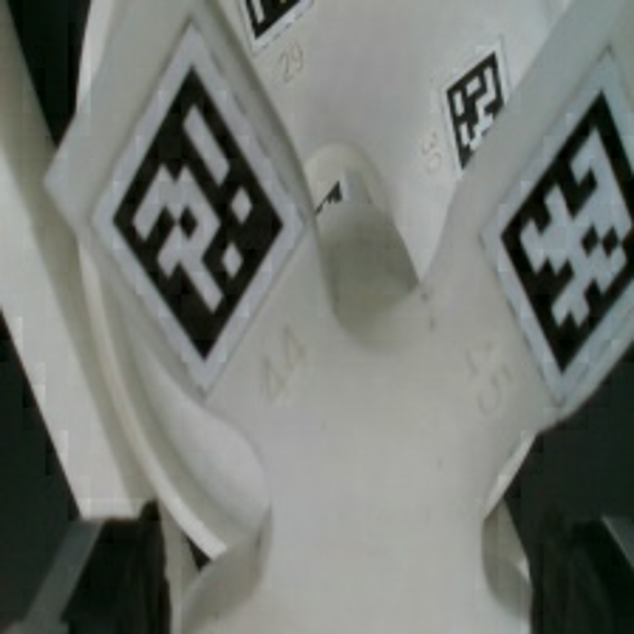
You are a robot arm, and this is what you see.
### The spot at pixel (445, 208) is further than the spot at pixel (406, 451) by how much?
By about 11.0 cm.

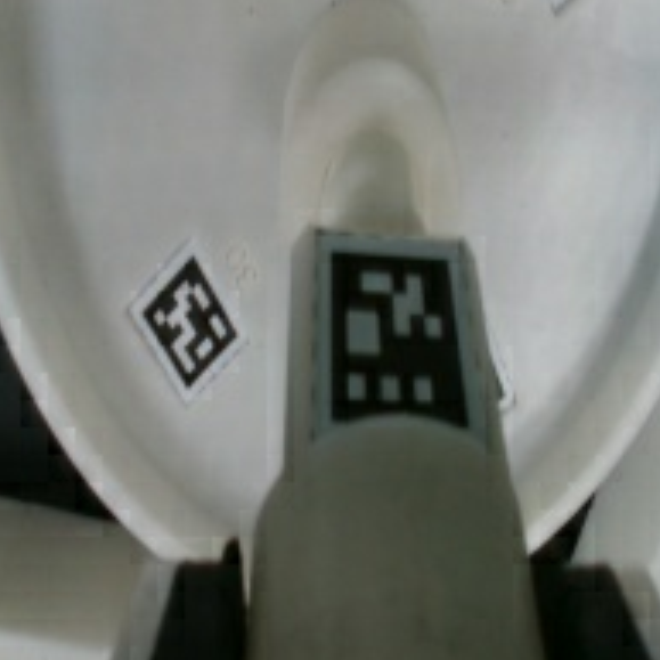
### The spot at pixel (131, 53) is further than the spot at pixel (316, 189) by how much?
By about 2.8 cm.

